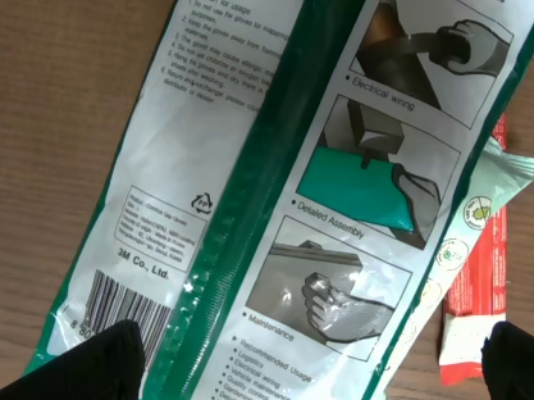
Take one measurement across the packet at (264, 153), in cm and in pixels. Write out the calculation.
Real size ≈ 12.7 cm
Edge pixels: (141, 94), (440, 237)
Apparent size = sqrt((440 - 141)^2 + (237 - 94)^2) = 331 px
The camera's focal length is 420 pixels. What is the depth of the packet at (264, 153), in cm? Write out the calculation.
Distance = focal length * real size / apparent size = 420 * 12.7 / 331 = 16.1 cm
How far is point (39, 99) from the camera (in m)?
0.170
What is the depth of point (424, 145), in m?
0.146
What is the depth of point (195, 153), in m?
0.156
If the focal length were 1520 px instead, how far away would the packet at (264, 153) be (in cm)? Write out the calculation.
Distance = focal length * real size / apparent size = 1520 * 12.7 / 331 = 58.3 cm
